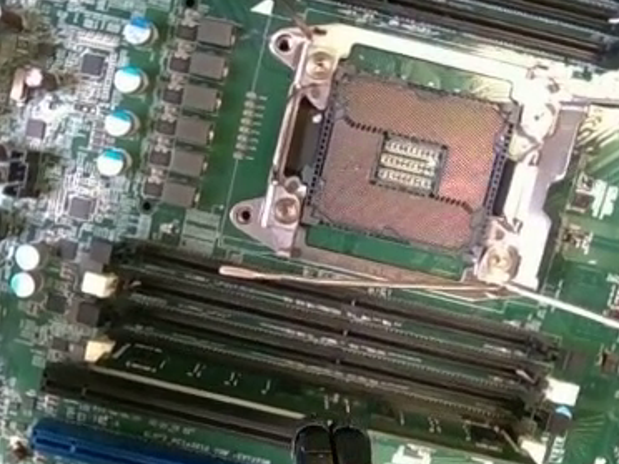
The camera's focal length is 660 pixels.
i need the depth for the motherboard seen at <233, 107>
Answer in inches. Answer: roughly 8 in
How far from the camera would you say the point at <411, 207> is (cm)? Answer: roughly 21 cm
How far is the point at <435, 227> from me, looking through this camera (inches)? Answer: roughly 8 in
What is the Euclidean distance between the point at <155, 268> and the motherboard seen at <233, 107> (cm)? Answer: roughly 6 cm
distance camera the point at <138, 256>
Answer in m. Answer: roughly 0.21 m
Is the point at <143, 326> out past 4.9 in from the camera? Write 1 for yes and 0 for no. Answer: 1
